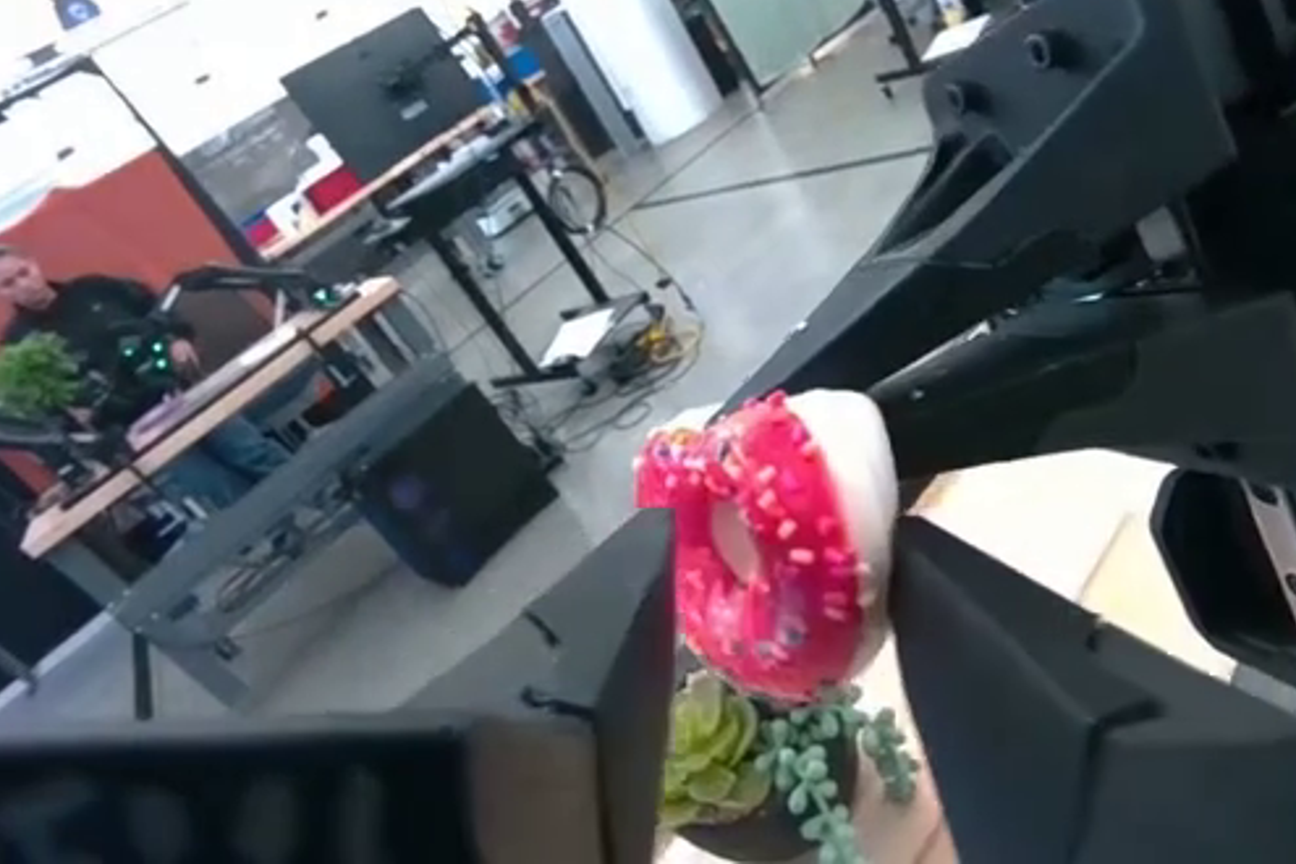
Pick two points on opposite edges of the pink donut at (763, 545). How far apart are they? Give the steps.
Physical size ≈ 3.8 cm
Edges: (744, 403), (821, 692)
Size in pixels = √((821 − 744)² + (692 − 403)²) = 299 px
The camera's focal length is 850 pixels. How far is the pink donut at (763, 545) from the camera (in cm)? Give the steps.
Depth = focal length × physical size / size in pixels = 850 × 3.8 / 299 = 10.8 cm
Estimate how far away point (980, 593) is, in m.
0.08
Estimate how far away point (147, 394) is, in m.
2.54
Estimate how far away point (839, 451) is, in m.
0.10
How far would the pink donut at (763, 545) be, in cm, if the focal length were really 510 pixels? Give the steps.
Depth = focal length × physical size / size in pixels = 510 × 3.8 / 299 = 6.5 cm
